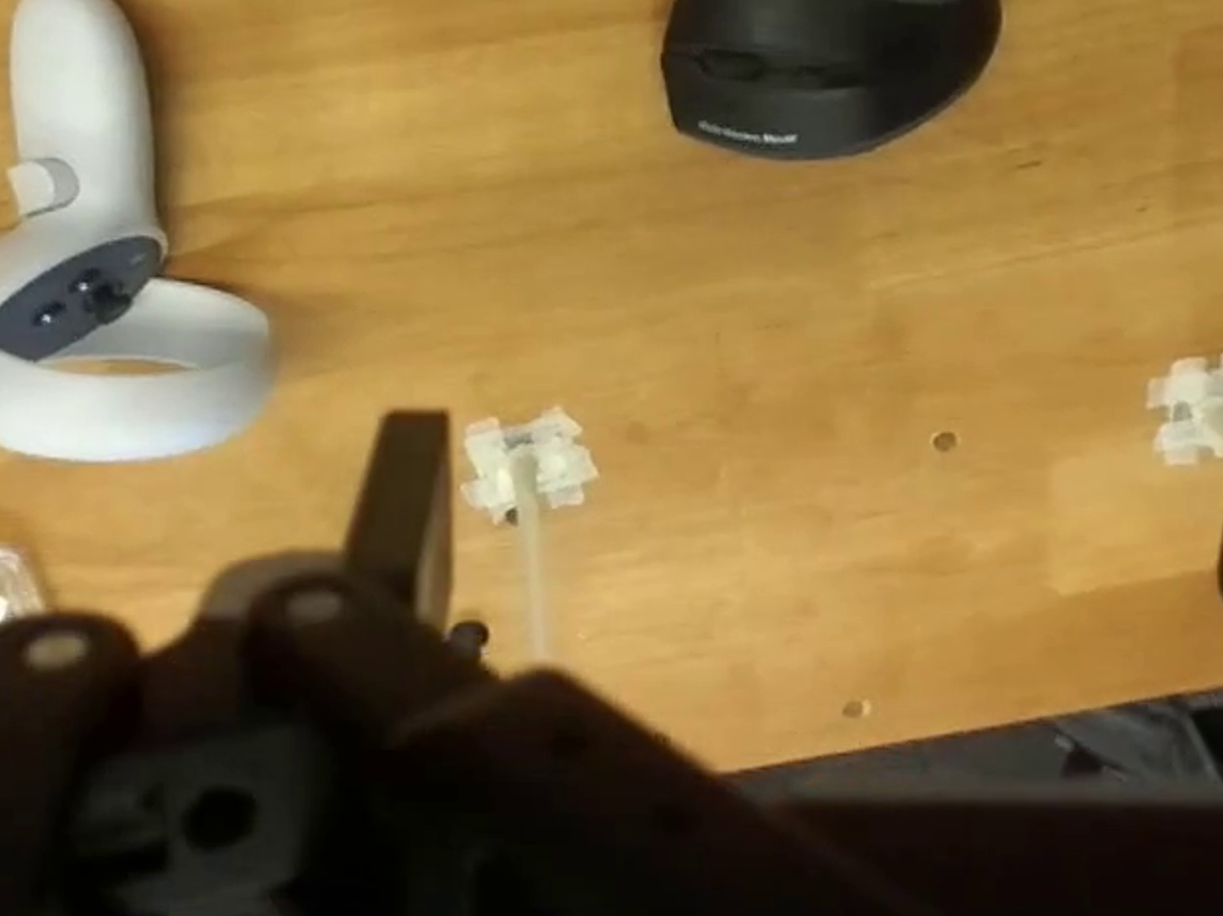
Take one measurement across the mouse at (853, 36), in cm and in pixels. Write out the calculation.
Actual size ≈ 10.1 cm
Edges: (664, 82), (999, 2)
Apparent size = √((999 − 664)² + (82 − 2)²) = 344 px
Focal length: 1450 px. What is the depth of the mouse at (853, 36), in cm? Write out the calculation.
Depth = focal length × actual size ÷ apparent size = 1450 × 10.1 ÷ 344 = 42.6 cm
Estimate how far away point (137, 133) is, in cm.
42.5
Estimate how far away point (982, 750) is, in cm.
61.8
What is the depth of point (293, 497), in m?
0.525
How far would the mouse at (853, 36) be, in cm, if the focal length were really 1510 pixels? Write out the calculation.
Depth = focal length × actual size ÷ apparent size = 1510 × 10.1 ÷ 344 = 44.3 cm
